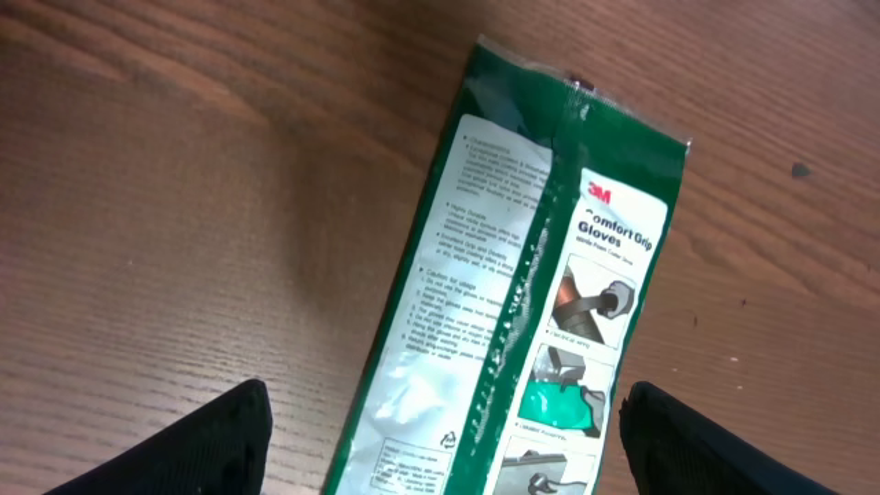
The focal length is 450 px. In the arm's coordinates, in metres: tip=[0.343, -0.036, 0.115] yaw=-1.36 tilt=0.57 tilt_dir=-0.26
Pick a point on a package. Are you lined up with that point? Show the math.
Package: pixel (481, 414)
Spot straight below the gripper: (367, 329)
Error right in the picture ≈ 0.054 m
Error up in the picture ≈ -0.040 m
Picture right, in the arm's axes = (cos(yaw), sin(yaw)) = (cos(-1.36), sin(-1.36)) = (0.209, -0.978)
Picture up, in the arm's axes = (-sin(yaw), cos(yaw)) = (0.978, 0.209)
Move = error right × picture right + error up × picture up = 0.054 × (0.209, -0.978) + (-0.040) × (0.978, 0.209) = (-0.028, -0.061) m
Goal = tip + move = (0.343, -0.036) + (-0.028, -0.061) = (0.315, -0.097) m
Length of the move = √((-0.028)² + (-0.061)²) = 0.067 m
Lined up (within 0.02 m)? 0.067 ≥ 0.02, so no
